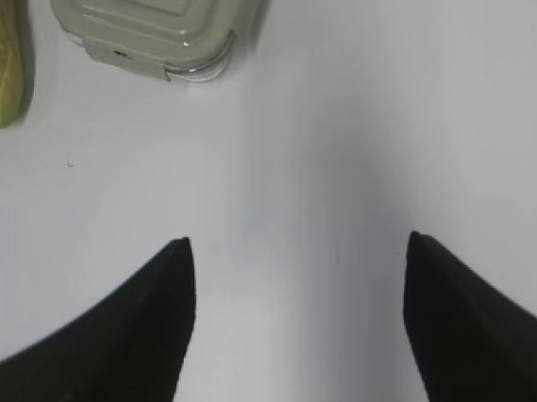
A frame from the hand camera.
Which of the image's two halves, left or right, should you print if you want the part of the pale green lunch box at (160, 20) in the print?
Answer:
left
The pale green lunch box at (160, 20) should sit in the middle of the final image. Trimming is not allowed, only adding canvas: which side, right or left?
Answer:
left
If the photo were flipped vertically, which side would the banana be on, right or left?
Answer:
left
